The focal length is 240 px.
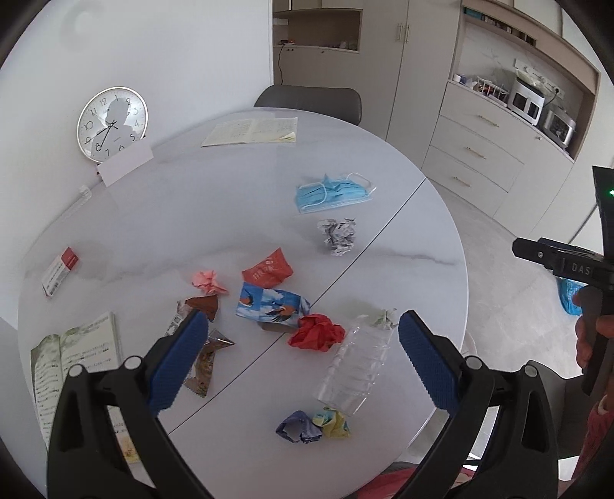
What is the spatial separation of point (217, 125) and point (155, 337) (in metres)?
0.760

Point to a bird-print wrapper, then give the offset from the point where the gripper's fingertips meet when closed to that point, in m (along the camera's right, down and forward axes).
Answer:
(272,305), offset (-0.039, 0.038, 0.175)

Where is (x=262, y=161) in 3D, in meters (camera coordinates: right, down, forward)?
(-0.104, -0.232, 0.580)

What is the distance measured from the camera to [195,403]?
0.792 feet

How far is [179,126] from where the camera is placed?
713mm

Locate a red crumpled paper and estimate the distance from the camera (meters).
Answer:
[316,332], 0.273 meters

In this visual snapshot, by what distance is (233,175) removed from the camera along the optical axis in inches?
21.31

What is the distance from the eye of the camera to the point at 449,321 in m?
0.321

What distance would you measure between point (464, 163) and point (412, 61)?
36.26 inches

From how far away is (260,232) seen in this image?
429 mm

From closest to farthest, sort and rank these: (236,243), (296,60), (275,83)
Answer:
1. (236,243)
2. (296,60)
3. (275,83)

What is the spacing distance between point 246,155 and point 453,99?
5.499 ft

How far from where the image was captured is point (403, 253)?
0.406 metres

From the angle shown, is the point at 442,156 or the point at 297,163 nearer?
the point at 297,163

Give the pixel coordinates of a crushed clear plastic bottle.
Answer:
(357, 369)

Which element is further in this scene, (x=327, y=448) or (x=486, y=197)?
(x=486, y=197)

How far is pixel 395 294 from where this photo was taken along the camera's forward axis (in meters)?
0.354

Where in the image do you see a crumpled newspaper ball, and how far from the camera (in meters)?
(337,236), 0.371 meters

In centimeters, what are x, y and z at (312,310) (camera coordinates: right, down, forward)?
(1.4, 8.8, 33.7)

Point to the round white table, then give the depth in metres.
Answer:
[383,246], 0.415 metres

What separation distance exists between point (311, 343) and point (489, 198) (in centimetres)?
205.0

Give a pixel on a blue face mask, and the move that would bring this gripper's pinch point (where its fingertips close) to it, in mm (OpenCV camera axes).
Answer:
(332,194), offset (60, -148, 337)

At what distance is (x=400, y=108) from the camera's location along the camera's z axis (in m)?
1.595
